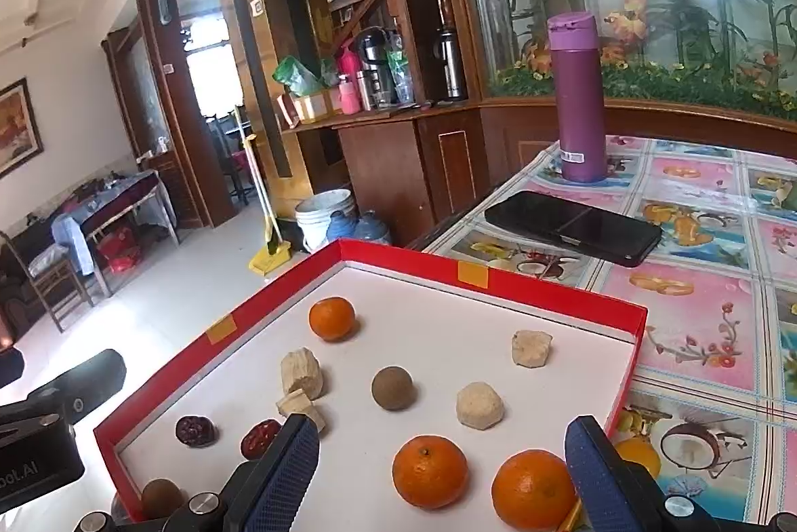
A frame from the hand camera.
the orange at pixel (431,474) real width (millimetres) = 32
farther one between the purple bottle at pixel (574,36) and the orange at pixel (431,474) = purple bottle
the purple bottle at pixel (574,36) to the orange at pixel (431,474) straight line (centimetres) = 47.6
